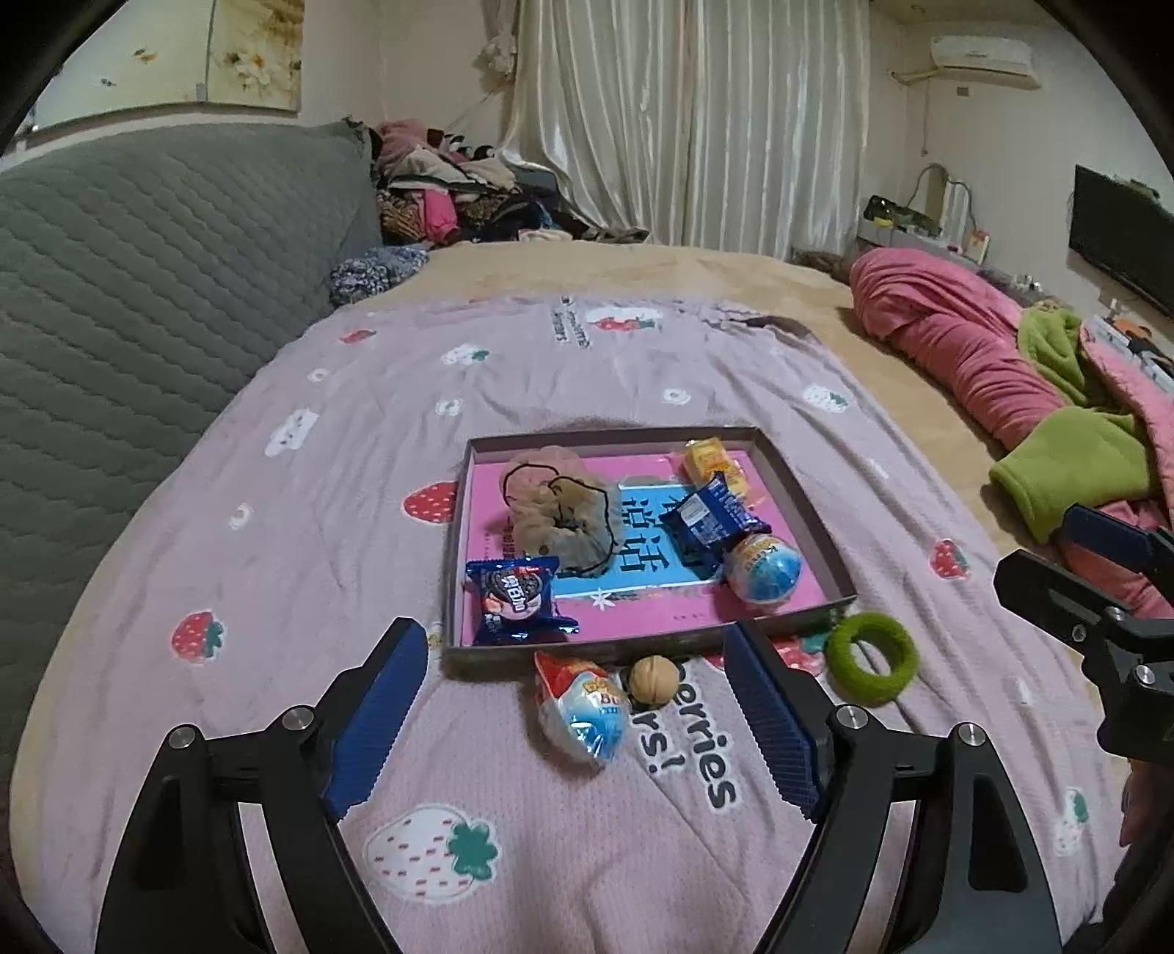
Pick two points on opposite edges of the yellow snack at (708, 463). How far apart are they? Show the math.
True size ≈ 6.7 cm
Edges: (682, 453), (747, 478)
Size in the image = √((747 − 682)² + (478 − 453)²) = 70 px
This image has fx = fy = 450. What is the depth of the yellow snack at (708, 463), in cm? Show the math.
Depth = focal length × true size ÷ size in the image = 450 × 6.7 ÷ 70 = 43.1 cm
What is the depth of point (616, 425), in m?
0.49
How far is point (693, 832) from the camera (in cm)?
20.4
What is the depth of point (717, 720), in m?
0.26
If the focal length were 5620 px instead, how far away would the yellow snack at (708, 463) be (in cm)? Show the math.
Depth = focal length × true size ÷ size in the image = 5620 × 6.7 ÷ 70 = 537.9 cm
